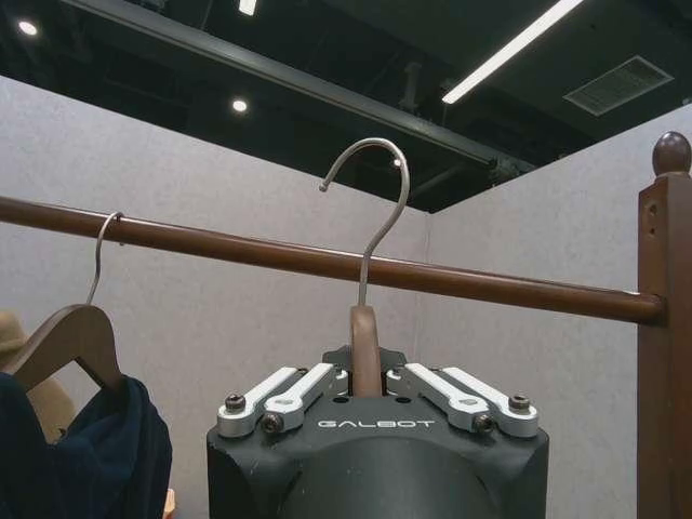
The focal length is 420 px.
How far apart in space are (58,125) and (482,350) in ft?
6.670

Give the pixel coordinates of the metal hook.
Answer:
[406, 186]

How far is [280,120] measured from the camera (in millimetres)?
4840

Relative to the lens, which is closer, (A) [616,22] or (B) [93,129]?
(B) [93,129]

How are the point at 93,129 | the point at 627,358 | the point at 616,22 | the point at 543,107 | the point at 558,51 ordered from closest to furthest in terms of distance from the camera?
the point at 627,358
the point at 93,129
the point at 616,22
the point at 558,51
the point at 543,107

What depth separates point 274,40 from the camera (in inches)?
161.26

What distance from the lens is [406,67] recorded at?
4.082 meters

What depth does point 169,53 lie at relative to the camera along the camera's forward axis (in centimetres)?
421.5

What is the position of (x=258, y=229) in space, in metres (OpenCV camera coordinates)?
(-0.398, -0.156, 2.050)

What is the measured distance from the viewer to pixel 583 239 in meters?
1.416

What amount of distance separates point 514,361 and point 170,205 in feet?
5.231

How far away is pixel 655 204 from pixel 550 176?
54.75 inches

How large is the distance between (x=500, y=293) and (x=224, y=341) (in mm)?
1756

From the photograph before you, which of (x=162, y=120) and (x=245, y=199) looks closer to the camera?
(x=245, y=199)

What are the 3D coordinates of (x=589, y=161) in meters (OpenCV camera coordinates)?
(0.866, -0.350, 1.465)

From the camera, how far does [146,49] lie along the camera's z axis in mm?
4212

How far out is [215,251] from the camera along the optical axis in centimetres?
36.3

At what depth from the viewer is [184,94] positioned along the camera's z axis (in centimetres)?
505.6
